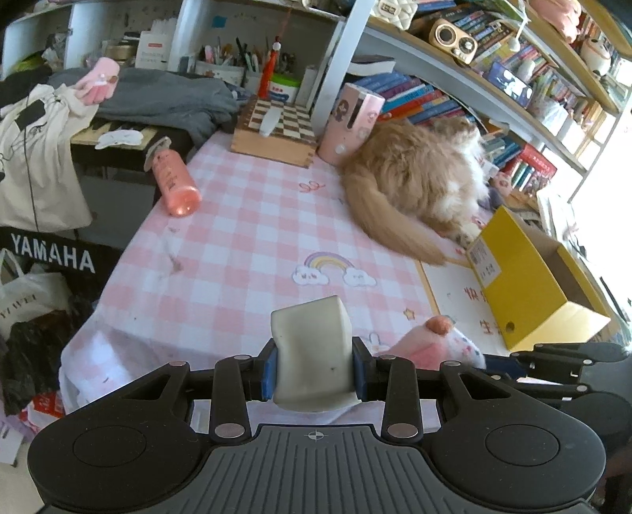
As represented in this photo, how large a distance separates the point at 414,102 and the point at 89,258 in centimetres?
100.0

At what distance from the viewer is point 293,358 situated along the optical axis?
11.8 cm

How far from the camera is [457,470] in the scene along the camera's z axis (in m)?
0.044

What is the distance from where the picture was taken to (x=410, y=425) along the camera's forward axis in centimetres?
6.1

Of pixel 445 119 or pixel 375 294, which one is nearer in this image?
pixel 375 294

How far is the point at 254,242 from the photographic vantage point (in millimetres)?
330

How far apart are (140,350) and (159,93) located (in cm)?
48.6

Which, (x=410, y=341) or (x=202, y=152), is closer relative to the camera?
(x=410, y=341)

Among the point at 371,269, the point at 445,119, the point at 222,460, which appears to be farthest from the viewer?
the point at 445,119

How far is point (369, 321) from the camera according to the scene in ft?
1.002

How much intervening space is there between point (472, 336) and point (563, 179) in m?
0.958

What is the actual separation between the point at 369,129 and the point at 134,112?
0.441m

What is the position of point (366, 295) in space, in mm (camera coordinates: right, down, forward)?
(55, 27, 331)

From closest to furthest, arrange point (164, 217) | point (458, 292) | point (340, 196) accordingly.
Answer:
point (164, 217) → point (458, 292) → point (340, 196)

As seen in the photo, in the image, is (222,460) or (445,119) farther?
(445,119)

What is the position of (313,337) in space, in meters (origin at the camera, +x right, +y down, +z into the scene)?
(-0.002, 0.027, 0.121)

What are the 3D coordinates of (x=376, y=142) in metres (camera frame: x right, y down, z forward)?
(0.109, -0.241, 0.507)

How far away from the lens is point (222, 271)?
0.934ft

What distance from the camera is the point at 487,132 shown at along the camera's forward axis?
0.703 m

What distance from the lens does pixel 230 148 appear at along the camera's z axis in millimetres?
460

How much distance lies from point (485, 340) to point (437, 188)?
28.1cm

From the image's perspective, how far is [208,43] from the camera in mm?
626

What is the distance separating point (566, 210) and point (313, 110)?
844 mm
